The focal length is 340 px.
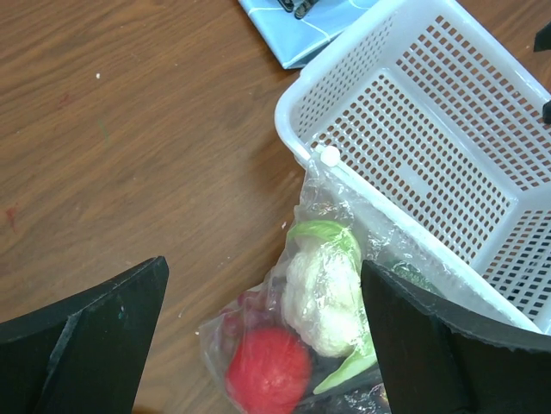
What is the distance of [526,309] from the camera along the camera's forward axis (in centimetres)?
34.6

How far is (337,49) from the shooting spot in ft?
1.08

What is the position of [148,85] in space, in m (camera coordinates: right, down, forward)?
(-0.155, -0.145, 0.390)

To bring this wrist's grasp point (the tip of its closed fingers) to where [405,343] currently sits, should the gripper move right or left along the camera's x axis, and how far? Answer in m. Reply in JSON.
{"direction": "right", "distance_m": 0.044}

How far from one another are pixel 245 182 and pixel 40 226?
0.22m

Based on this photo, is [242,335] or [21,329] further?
[242,335]

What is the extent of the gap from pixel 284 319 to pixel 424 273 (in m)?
0.14

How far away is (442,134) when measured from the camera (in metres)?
0.46

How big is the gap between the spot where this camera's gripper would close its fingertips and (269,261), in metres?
0.24

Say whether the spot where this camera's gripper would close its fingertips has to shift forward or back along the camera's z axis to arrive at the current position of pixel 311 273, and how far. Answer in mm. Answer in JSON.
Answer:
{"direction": "forward", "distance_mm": 128}

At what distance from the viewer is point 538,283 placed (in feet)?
1.17

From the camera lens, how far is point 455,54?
0.40m

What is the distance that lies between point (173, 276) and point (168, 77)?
233 millimetres

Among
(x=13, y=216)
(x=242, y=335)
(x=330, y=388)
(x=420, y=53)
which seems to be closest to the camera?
(x=330, y=388)

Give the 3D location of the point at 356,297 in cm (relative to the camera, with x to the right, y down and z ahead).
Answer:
(6.2, 7.2, 27.3)

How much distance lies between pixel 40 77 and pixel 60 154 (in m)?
0.09

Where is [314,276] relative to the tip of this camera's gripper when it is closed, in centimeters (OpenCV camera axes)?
(3.6, 3.0, 12.6)

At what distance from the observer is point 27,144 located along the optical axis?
0.35 meters

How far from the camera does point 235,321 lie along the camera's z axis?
32.3cm

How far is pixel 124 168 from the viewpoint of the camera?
369 millimetres

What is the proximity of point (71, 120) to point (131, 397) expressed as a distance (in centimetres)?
35.1

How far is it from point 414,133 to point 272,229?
0.23 meters

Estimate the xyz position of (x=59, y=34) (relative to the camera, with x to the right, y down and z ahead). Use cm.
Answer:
(-25.3, -20.0, 37.9)

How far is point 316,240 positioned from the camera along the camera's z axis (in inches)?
11.27

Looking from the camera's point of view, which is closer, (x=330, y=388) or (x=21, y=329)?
(x=21, y=329)

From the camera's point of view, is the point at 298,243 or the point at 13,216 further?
the point at 13,216

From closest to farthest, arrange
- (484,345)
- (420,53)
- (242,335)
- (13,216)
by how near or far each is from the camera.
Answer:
(484,345) → (242,335) → (13,216) → (420,53)
